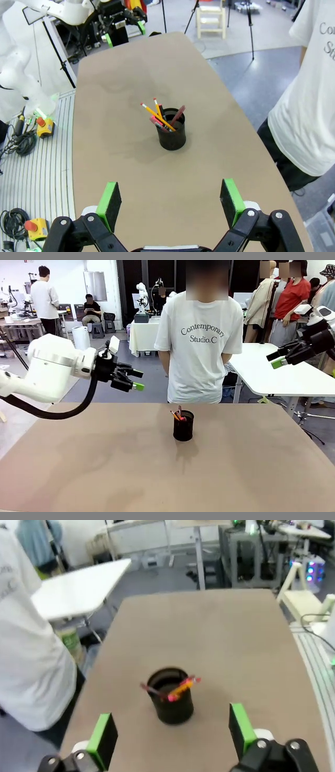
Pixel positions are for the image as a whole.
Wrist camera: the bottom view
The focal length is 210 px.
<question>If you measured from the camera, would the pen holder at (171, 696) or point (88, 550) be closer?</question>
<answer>pen holder at (171, 696)</answer>
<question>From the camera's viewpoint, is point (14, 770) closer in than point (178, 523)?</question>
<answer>yep</answer>
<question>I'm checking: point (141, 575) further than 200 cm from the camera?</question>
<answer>yep</answer>
